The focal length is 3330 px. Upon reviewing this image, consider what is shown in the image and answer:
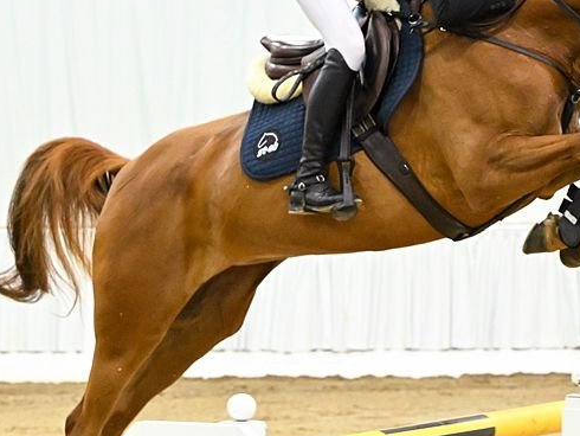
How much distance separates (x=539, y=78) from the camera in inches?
296

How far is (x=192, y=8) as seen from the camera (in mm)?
21980

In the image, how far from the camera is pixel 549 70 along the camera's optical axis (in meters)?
7.57

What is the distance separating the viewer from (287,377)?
21489mm

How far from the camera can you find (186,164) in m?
8.59

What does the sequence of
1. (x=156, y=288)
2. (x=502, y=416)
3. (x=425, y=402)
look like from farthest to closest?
(x=425, y=402), (x=156, y=288), (x=502, y=416)

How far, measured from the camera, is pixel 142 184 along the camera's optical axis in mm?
8750

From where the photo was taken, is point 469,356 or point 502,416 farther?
point 469,356

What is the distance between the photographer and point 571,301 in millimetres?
21059

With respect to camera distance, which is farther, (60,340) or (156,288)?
(60,340)

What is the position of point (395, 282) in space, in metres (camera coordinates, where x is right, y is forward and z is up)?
(0.67, 21.24, -0.41)

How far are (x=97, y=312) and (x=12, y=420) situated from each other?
1007 centimetres

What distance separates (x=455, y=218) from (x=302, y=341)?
14.0 meters

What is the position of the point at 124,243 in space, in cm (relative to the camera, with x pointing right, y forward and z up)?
(-43, 872, -7)

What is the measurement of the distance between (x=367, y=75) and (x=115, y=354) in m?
1.33

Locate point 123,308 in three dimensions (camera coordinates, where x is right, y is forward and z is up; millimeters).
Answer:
(-432, 8690, -236)

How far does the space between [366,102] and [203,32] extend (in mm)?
14286

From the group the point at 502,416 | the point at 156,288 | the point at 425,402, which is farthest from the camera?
the point at 425,402

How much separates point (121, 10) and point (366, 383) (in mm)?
3115

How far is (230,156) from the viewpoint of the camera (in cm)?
832

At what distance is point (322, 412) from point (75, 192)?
29.3 feet

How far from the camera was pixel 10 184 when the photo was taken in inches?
872
